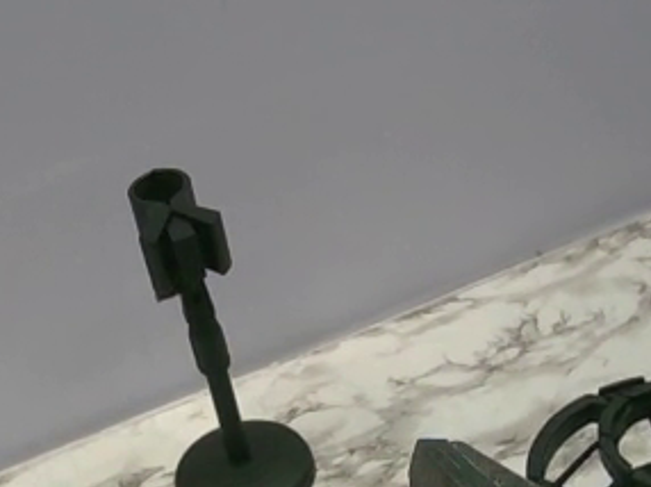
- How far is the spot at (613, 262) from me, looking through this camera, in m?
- 0.874 meters
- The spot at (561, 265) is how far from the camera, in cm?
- 88.8 centimeters
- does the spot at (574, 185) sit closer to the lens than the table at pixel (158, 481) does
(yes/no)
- No
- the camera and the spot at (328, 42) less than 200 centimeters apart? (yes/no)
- Yes
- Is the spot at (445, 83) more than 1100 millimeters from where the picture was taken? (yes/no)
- No
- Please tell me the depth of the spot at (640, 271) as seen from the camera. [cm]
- 85.6 centimeters
